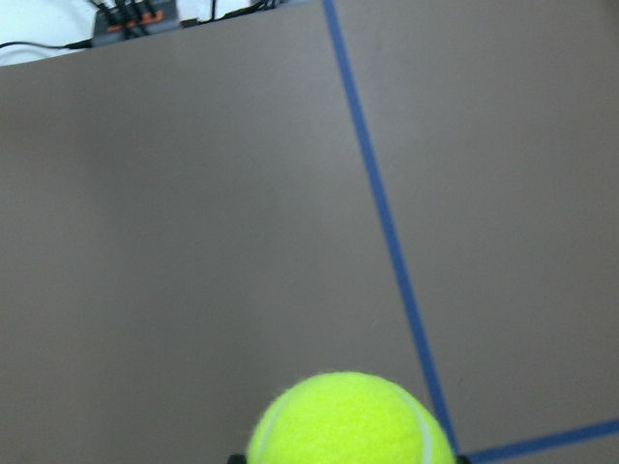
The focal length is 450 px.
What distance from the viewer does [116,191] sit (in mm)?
379

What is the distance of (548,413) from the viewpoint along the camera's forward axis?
0.337 metres

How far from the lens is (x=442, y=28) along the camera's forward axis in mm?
389

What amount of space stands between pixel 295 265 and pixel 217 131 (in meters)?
0.133

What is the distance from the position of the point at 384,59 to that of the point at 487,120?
0.102 metres

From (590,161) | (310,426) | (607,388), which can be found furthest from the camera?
(590,161)

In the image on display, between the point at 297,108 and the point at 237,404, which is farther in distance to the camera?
the point at 297,108

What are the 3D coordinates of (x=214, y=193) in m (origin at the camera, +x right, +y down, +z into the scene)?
(-0.080, -0.031, 0.375)

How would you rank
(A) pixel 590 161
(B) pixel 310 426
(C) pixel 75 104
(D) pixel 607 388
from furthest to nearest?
(C) pixel 75 104 > (A) pixel 590 161 > (D) pixel 607 388 > (B) pixel 310 426

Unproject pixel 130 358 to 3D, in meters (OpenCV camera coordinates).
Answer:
(-0.144, 0.103, 0.358)

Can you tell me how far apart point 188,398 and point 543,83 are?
0.390 metres

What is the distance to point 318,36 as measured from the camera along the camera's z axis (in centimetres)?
39.3

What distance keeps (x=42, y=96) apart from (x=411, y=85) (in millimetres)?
325

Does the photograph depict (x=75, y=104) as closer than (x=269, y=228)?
No

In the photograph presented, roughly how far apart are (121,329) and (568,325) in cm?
35.4

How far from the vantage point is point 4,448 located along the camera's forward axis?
35.2 centimetres

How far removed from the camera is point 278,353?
1.158 ft

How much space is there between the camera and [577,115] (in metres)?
0.371

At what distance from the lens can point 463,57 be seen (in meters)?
0.384

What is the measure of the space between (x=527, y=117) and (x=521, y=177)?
0.172ft

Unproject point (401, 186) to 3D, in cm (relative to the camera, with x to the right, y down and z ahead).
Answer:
(7.6, -3.7, 36.9)

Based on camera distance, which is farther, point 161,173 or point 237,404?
point 161,173

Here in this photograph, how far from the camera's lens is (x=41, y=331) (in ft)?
1.195
